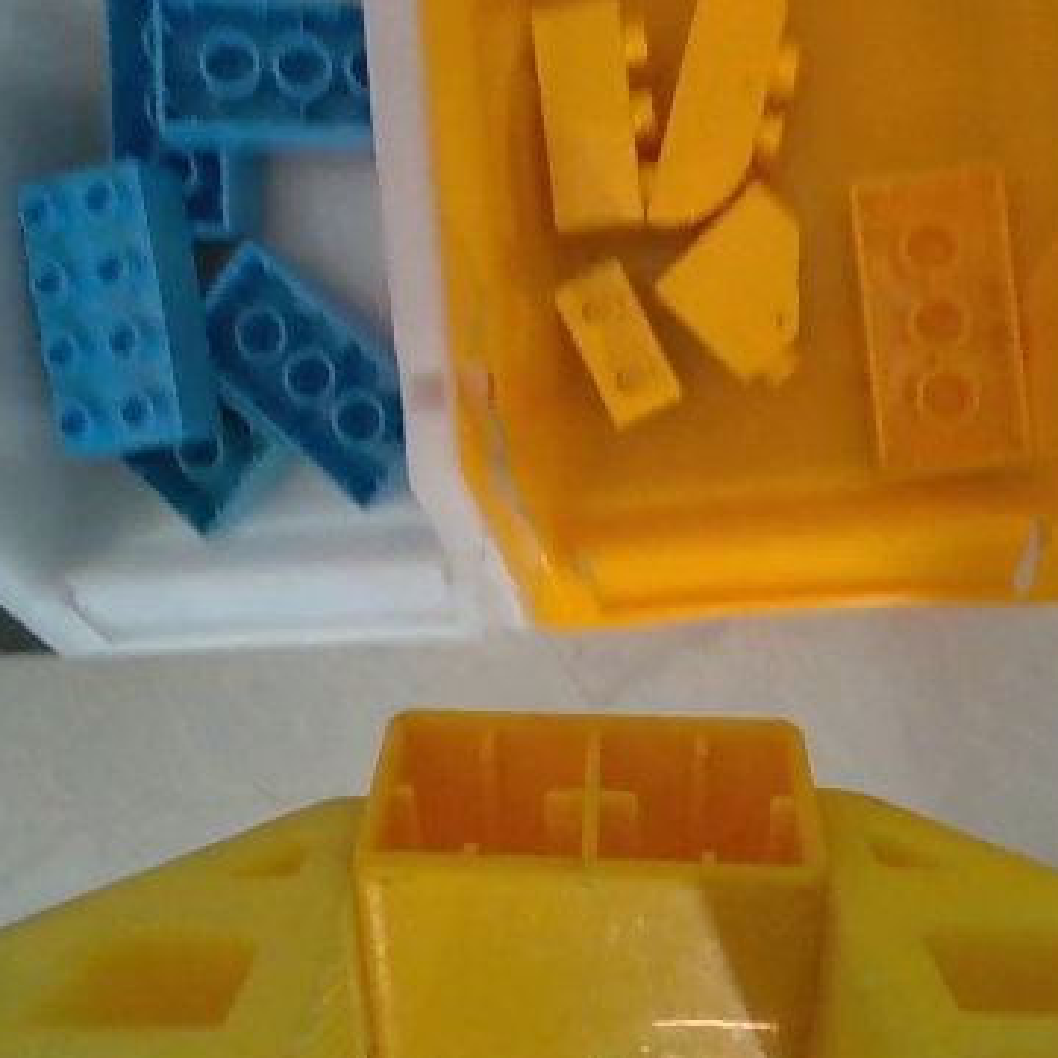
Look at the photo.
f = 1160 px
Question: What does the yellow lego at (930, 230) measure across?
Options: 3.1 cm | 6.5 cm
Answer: 3.1 cm

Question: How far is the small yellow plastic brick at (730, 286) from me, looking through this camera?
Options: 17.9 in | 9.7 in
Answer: 9.7 in

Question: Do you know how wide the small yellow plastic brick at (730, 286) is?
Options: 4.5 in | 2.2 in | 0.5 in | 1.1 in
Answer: 1.1 in

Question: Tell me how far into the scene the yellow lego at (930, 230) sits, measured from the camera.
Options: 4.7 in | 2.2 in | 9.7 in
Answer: 9.7 in

